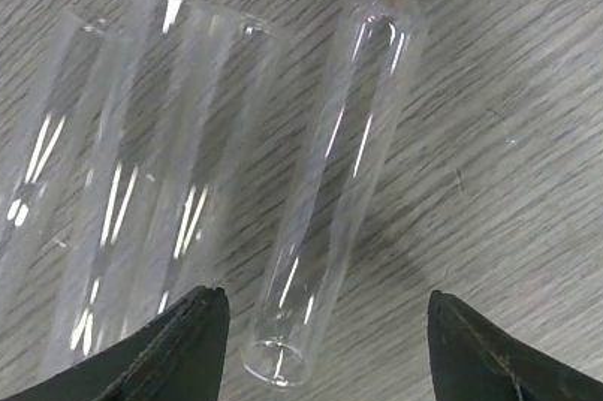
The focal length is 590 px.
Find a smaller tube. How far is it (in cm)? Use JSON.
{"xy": [382, 27], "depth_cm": 13.9}
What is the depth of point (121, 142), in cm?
15.3
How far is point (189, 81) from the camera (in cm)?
14.6
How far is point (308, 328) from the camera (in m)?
0.167
